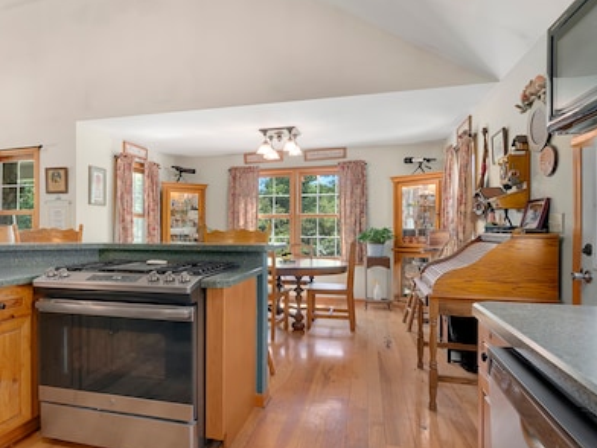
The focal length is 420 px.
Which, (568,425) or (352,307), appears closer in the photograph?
(568,425)

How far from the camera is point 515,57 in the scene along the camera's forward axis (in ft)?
10.4

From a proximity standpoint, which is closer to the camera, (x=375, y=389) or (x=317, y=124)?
(x=375, y=389)

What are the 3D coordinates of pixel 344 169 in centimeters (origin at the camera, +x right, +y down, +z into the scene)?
(64, -80, 638)

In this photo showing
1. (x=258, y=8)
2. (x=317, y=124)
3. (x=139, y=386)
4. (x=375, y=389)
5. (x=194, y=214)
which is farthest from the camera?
(x=194, y=214)

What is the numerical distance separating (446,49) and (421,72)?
281mm

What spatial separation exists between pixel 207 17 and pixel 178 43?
1.24 feet

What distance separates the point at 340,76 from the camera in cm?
386

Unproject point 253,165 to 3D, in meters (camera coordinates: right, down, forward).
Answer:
(-0.75, -0.93, 6.61)

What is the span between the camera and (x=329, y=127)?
5.05 meters

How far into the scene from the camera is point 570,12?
1.25 m

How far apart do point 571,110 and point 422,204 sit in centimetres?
507

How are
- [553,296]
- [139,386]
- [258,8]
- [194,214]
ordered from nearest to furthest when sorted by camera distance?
[139,386], [553,296], [258,8], [194,214]

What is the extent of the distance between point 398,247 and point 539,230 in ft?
11.8

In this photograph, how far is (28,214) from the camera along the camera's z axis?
4.45m

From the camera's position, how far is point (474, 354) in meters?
3.35

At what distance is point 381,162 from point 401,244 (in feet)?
4.00

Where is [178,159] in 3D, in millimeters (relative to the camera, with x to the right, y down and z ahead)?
(-1990, -1069, 6667)

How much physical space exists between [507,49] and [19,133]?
15.6ft

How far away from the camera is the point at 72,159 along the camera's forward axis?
14.0 ft

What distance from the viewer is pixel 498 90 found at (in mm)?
3714

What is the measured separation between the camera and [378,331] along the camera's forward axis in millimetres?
4654

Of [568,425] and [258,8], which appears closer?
[568,425]
